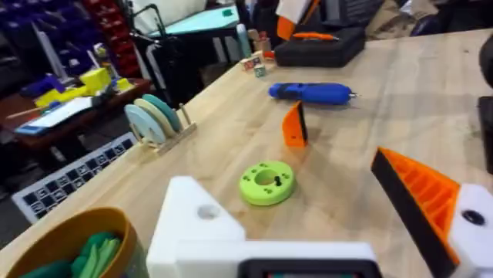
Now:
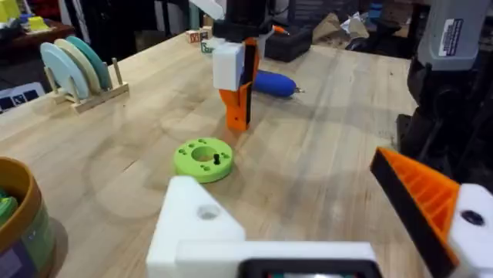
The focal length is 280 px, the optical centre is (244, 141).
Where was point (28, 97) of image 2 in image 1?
[125, 146]
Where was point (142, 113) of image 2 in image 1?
[210, 147]
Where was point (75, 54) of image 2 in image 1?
[150, 108]
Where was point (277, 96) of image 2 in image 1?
[334, 105]
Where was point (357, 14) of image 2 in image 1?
out of view
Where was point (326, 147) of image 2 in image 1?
hidden
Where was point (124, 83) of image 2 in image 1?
[192, 122]
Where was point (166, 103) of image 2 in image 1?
[228, 133]
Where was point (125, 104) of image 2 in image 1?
[195, 141]
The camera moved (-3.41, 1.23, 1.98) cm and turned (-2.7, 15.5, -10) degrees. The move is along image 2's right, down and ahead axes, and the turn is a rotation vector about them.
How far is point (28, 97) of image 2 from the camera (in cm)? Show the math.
Match in image 1: (125, 146)
Lens distortion: small
With the camera's turn undone = (125, 146) rotated by (2.7, -15.5, 10) degrees = (24, 101)
Disparity in x = 24 - 28 = -4 px, too small to triangulate
Depth: about 134.3 cm
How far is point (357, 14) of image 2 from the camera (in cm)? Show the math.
Match in image 1: out of view, so can't triangulate
Depth: about 162.5 cm
